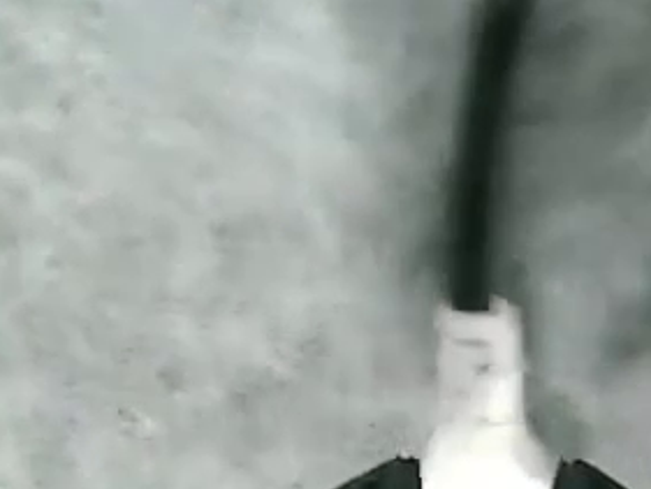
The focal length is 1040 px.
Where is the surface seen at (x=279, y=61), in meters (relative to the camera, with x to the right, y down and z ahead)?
(-0.005, -0.020, 0.120)

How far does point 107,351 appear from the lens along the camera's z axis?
140mm

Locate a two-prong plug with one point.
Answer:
[485,471]

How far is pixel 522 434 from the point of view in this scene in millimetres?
132

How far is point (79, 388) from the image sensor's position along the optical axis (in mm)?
144

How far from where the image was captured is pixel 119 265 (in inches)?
5.30

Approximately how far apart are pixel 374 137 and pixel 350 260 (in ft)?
0.053

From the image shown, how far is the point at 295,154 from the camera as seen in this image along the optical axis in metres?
0.124

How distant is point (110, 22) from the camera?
12.2cm

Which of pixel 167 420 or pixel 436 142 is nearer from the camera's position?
pixel 436 142

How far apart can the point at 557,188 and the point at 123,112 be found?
0.164 feet

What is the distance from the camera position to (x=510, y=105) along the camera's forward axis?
117 millimetres

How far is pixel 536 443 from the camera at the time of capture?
13.4 centimetres

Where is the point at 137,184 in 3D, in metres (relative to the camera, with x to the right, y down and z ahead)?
(-0.021, -0.007, 0.129)

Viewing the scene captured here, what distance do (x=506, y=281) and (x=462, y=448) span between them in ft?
0.073

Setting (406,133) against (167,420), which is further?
(167,420)

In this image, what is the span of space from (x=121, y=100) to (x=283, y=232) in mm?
23
